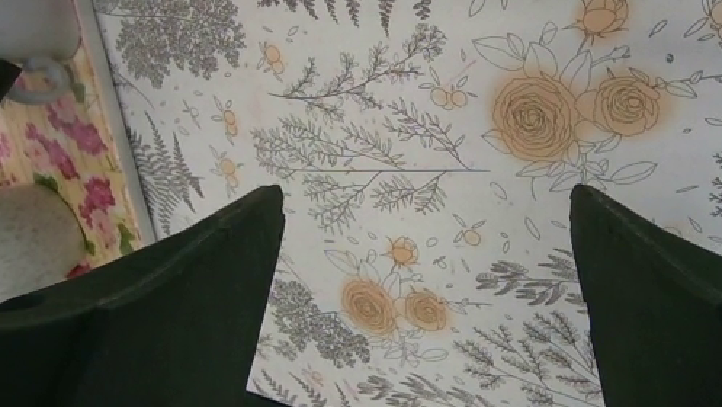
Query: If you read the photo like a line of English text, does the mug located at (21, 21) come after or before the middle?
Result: before
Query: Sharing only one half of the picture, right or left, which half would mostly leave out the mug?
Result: right
